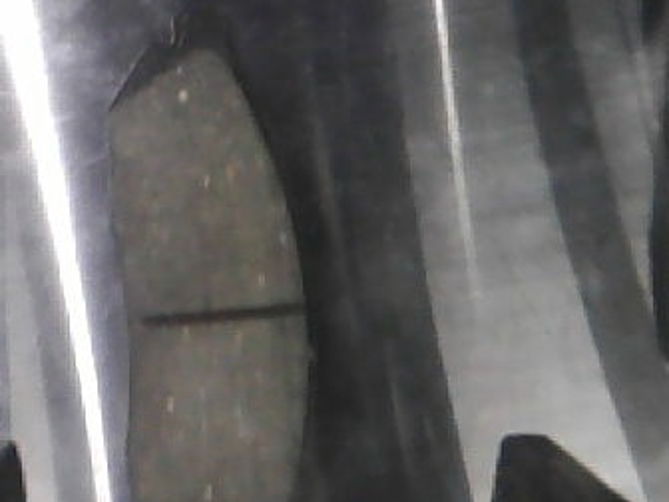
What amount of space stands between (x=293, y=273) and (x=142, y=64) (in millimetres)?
48

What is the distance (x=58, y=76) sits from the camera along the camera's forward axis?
0.597 feet

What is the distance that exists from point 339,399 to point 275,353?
18 mm

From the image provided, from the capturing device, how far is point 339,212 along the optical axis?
0.615 ft

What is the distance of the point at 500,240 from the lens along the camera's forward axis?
190mm

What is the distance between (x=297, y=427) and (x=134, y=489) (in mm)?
33

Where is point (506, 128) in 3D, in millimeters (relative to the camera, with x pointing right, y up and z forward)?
(32, 23, 189)

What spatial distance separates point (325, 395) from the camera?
189 mm

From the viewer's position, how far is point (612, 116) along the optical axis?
0.191 meters

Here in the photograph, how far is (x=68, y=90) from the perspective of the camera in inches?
7.16

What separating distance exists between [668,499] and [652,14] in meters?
0.092

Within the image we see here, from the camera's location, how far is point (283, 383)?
0.592 feet

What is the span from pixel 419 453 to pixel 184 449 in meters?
0.045

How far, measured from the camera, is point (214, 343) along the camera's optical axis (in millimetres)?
180

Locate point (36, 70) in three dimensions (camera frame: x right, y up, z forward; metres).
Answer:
(-0.056, 0.034, 0.182)

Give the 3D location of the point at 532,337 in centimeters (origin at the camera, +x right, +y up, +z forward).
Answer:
(3.8, -1.7, 19.1)

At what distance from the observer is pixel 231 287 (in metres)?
0.180
